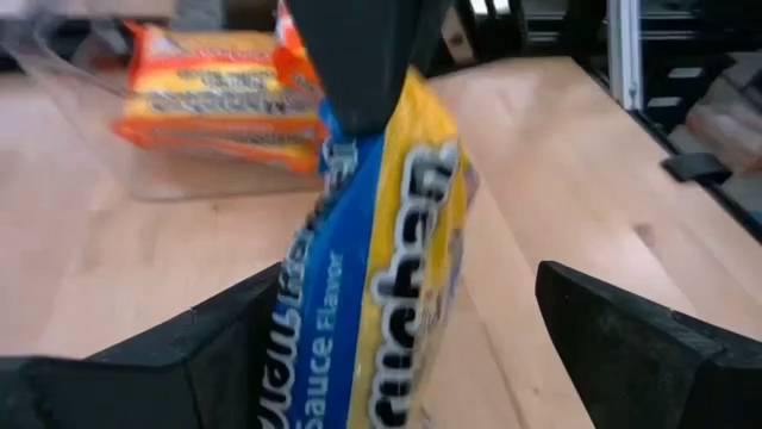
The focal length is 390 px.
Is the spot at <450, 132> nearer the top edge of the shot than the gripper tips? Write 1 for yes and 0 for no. 1
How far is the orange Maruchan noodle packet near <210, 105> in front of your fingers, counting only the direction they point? 14.5 cm
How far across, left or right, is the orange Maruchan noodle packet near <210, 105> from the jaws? left 11.6 cm
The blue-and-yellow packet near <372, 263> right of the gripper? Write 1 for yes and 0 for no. 0
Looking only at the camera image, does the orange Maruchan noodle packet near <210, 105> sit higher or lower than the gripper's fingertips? higher
